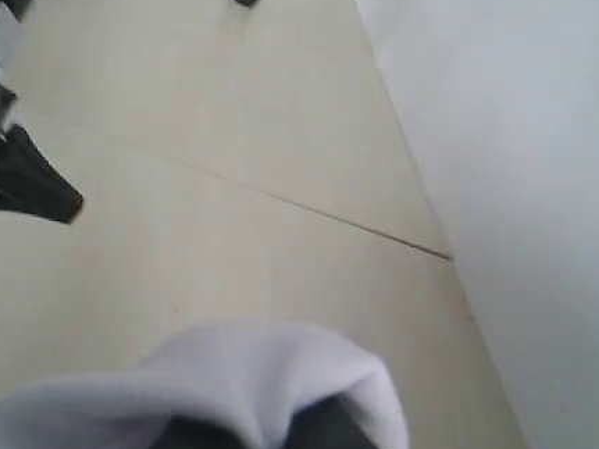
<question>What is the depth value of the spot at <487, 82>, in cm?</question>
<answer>106.7 cm.</answer>
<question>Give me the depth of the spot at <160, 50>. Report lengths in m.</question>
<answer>1.114 m.</answer>
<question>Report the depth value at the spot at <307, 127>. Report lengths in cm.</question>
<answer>115.3 cm.</answer>
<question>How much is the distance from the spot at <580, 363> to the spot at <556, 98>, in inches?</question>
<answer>13.3 in.</answer>
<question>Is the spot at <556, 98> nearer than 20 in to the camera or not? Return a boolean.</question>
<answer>False</answer>
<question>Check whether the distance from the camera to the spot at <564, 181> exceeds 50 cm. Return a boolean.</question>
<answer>True</answer>
